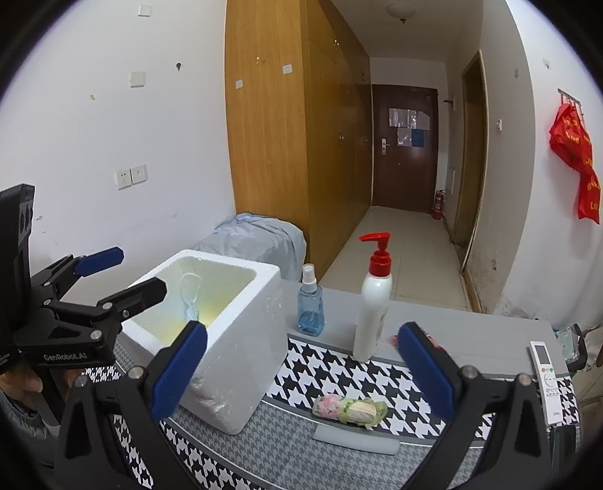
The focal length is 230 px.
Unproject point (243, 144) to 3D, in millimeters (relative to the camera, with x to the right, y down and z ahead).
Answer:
(-387, -742, 1367)

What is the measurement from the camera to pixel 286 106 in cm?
113.8

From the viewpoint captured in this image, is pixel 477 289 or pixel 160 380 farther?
pixel 477 289

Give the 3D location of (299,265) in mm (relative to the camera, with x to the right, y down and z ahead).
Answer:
(-15, 54, 1436)

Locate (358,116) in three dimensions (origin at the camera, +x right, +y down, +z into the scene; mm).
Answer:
(636, -1584, 2205)

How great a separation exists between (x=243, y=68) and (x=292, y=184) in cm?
88.5

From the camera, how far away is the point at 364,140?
8.612ft

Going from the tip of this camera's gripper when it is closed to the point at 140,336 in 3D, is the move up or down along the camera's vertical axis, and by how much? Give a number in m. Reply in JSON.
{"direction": "down", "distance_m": 0.039}

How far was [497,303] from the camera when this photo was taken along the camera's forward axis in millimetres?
973

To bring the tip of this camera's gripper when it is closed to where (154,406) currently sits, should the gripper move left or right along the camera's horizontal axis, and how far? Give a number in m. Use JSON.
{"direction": "left", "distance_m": 0.051}

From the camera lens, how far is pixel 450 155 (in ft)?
8.461

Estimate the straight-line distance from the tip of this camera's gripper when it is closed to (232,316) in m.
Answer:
0.099

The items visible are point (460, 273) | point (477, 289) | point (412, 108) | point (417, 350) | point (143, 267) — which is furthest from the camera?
point (412, 108)

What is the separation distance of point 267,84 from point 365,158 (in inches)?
81.59

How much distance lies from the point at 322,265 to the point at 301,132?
1014 mm

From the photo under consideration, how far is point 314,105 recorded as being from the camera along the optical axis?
1.204m

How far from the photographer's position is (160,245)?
1.103m

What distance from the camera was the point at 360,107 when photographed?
2.276m

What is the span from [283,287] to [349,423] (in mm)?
329

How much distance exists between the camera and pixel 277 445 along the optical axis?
211 mm

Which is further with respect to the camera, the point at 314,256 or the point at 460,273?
the point at 460,273

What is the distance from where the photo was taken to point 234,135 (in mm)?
1359

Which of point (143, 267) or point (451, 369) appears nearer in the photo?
point (451, 369)

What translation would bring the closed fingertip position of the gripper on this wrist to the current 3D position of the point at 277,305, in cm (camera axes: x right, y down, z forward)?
(-3.1, 2.4, 15.4)

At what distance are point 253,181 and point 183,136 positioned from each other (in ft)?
1.864

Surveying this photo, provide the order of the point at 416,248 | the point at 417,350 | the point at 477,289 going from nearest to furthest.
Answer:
the point at 417,350, the point at 477,289, the point at 416,248

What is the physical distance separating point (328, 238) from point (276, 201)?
0.583 m
